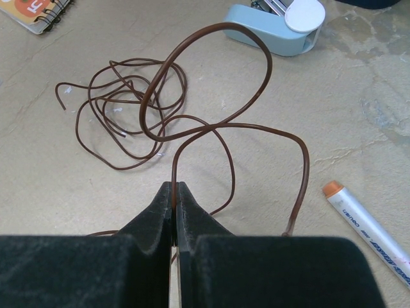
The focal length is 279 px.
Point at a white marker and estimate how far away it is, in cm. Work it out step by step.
Position in the image: (380, 241)
Endpoints: (376, 253), (392, 238)
Apparent size = √((392 − 376)² + (253 − 238)²) = 22 px
Real size ≈ 1.2 cm
Distance from the camera = focal length × real size / apparent size = 279 × 1.2 / 22 = 15.2 cm
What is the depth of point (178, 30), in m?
0.239
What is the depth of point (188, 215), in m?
0.095
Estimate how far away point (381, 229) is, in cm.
16.1
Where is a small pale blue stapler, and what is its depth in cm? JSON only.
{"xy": [275, 29], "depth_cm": 19.3}
